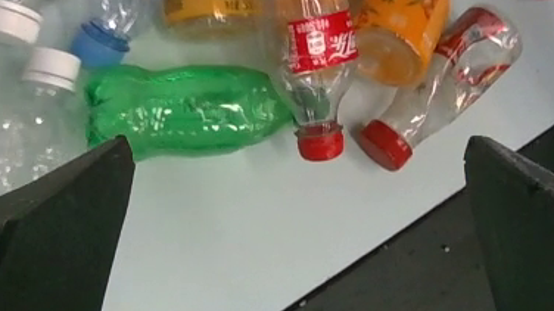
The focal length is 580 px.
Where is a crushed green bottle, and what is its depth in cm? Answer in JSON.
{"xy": [198, 111], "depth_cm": 36.2}
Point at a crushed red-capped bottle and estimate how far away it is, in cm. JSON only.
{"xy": [479, 49], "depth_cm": 44.1}
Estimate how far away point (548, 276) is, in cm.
9.9
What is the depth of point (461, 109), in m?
0.46
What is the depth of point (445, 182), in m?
0.48
